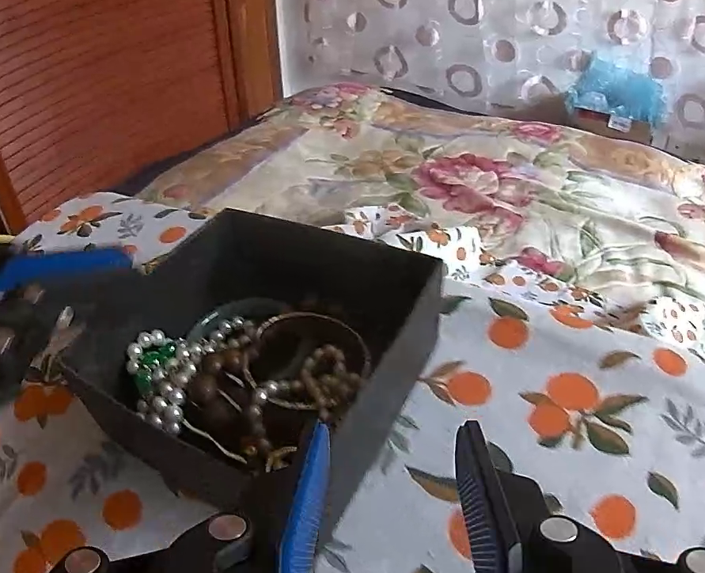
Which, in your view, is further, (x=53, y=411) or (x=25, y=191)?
(x=25, y=191)

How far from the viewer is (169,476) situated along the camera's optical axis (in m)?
0.191

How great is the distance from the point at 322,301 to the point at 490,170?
0.882 metres

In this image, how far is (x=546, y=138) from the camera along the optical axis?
111.9 centimetres

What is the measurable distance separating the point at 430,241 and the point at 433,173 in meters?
0.381

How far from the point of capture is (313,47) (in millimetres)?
2066

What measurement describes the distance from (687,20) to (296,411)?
1.929 m

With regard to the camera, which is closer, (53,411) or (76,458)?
(76,458)

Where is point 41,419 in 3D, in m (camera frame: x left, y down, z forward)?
(0.176, 0.070, 0.225)

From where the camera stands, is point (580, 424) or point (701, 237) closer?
point (580, 424)

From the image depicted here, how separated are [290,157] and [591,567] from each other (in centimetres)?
106.7

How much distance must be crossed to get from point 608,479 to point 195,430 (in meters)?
0.182

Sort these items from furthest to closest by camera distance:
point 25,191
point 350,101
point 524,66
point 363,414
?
point 524,66 > point 350,101 > point 25,191 > point 363,414

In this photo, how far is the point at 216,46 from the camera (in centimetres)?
114.3

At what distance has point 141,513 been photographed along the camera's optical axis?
7.23 inches

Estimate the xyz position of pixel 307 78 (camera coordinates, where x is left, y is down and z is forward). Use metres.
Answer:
(0.228, -0.993, 2.180)

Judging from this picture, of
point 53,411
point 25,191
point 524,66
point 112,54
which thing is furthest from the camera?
point 524,66

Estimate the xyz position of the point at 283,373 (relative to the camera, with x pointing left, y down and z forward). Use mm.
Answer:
(30, 37, 208)

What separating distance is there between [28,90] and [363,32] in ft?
5.085

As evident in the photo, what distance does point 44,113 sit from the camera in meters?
0.774

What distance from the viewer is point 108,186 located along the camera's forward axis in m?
0.982

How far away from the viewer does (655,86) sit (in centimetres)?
145.0

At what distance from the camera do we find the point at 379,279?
0.746 ft
